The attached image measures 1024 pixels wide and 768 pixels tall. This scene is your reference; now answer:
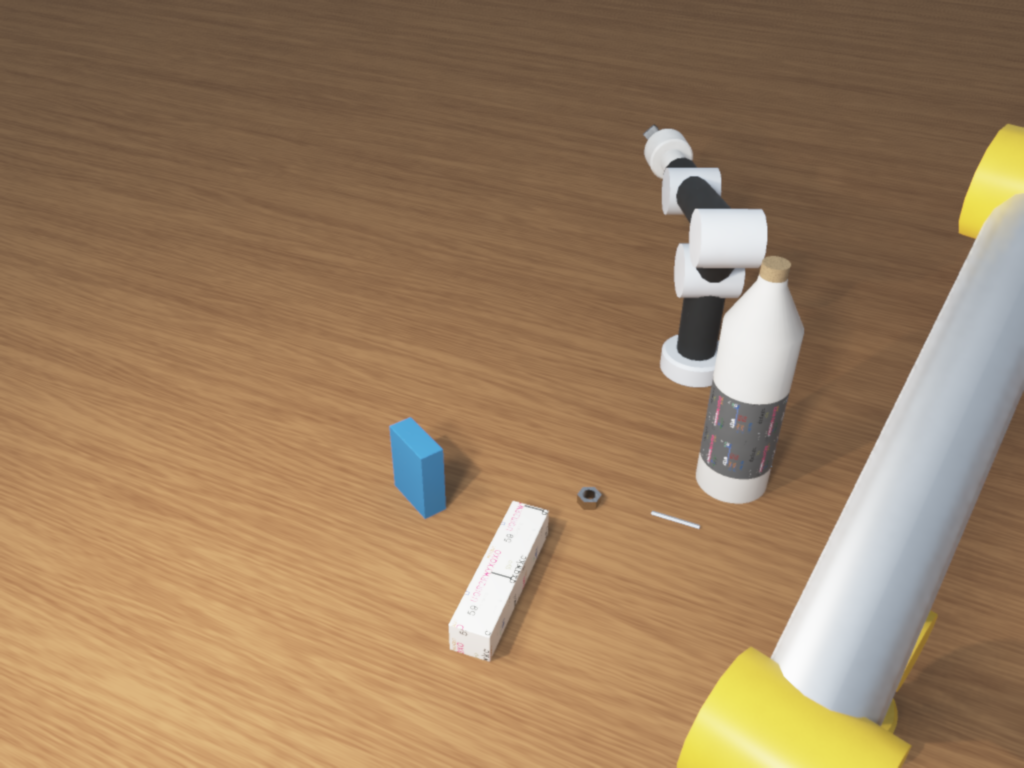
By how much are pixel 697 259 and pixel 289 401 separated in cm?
58.6

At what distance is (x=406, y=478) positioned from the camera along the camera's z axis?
1094 mm

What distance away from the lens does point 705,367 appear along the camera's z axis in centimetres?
128.6

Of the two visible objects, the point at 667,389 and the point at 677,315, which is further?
the point at 677,315

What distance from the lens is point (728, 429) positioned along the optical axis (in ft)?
3.48

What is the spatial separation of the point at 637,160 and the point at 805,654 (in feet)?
5.34

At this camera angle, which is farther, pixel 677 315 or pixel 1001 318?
pixel 677 315

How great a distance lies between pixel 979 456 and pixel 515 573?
570mm

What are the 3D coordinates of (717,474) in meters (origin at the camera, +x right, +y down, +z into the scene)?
(0.249, 0.110, 1.104)

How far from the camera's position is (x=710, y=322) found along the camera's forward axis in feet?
4.13

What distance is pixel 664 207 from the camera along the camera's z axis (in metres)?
1.46

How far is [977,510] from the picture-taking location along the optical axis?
1113 mm

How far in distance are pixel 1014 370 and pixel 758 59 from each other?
87.27 inches

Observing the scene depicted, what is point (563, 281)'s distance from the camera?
5.050 feet

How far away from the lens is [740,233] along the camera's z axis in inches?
43.60

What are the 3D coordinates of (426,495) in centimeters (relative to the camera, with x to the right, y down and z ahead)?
(-10.0, 13.1, 107.0)

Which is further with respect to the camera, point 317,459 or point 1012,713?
point 317,459
